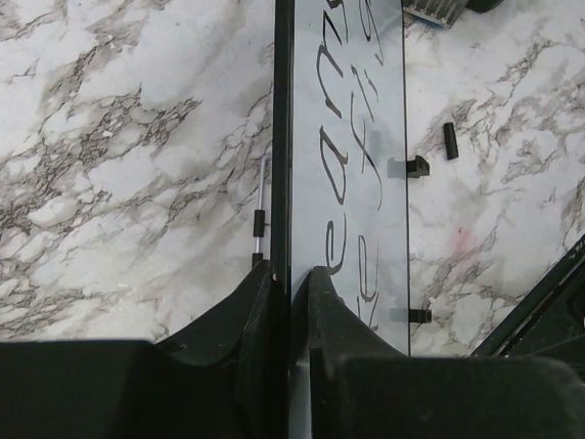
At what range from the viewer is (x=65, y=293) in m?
0.351

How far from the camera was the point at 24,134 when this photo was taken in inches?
14.21

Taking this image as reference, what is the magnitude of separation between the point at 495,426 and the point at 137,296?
1.210 feet

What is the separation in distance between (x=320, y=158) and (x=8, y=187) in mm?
322

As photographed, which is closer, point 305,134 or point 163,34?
point 305,134

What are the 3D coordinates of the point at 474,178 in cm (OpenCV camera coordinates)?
(20.4, -4.6, 44.3)

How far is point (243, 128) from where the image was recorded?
399mm

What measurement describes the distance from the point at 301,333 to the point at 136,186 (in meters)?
0.292

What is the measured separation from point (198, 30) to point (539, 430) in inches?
17.38

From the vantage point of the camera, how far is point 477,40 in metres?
0.468

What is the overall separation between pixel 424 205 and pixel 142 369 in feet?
1.377

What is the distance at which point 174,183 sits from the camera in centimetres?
37.9

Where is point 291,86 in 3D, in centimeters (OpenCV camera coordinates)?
(0.0, -4.5, 13.5)

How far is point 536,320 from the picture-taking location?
437 mm

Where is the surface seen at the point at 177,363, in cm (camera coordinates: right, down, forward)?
(-1.2, 1.5, 4.3)

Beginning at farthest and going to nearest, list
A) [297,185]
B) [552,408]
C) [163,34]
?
[163,34]
[297,185]
[552,408]

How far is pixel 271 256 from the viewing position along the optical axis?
0.127 metres

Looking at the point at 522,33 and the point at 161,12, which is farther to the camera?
the point at 522,33

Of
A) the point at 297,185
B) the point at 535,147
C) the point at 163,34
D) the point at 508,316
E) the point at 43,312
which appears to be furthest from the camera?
the point at 535,147

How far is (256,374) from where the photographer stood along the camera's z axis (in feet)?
0.314

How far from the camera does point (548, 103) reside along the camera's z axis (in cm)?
47.7

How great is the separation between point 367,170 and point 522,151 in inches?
12.54

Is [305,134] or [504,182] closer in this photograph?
[305,134]
